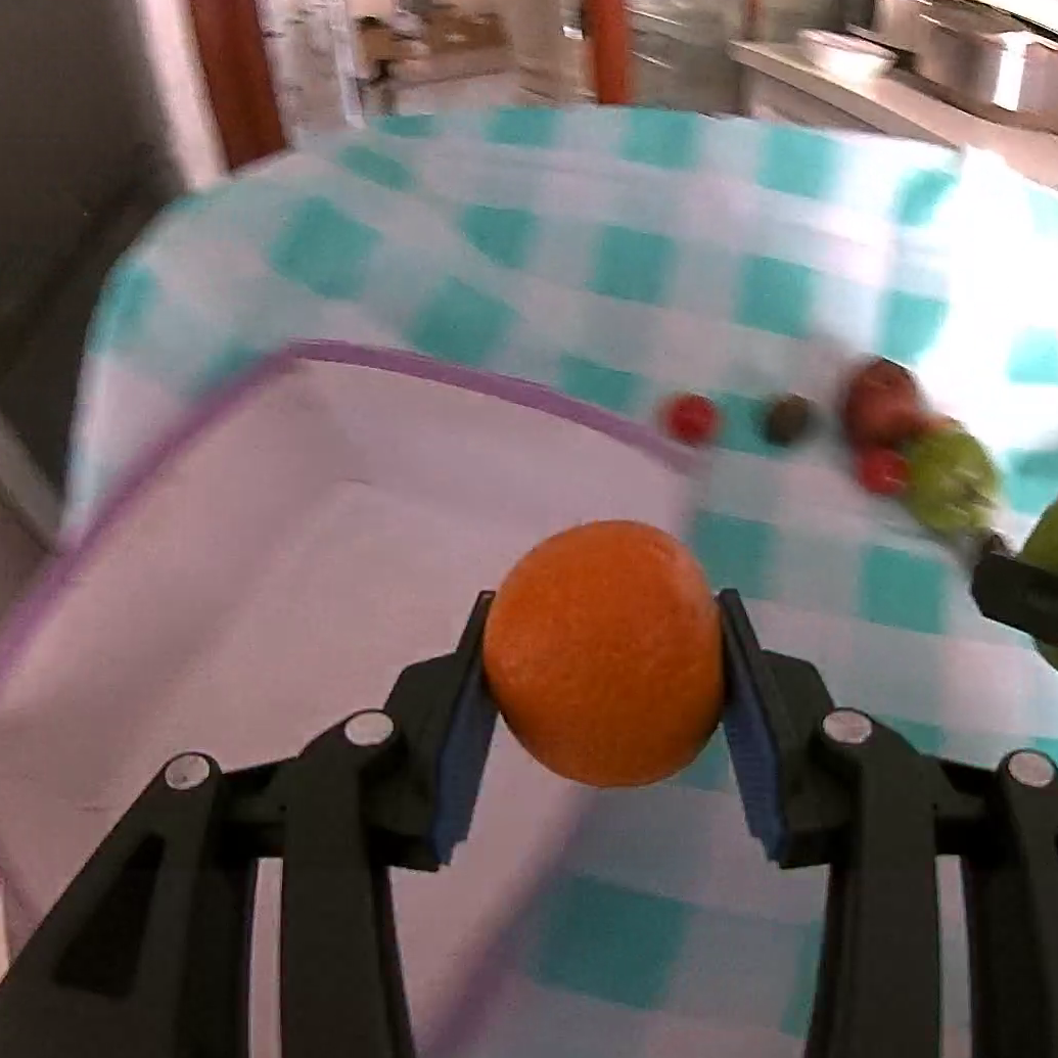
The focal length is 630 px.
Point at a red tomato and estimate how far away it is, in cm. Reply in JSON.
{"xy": [691, 416], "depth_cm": 40.0}
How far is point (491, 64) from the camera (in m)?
4.077
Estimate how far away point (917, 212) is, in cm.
42.2
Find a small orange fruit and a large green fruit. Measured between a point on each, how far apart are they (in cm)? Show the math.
Small orange fruit: pixel (600, 633), depth ≈ 9.1 cm
Large green fruit: pixel (952, 490), depth ≈ 32.6 cm
Gap in the image plane ≈ 19.9 cm
Depth gap = 32.6 - 9.1 = 23.5 cm
Distance = sqrt(gap in the image plane^2 + depth gap^2) = sqrt(19.9^2 + 23.5^2) = 30.8 cm
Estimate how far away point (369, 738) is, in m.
0.072
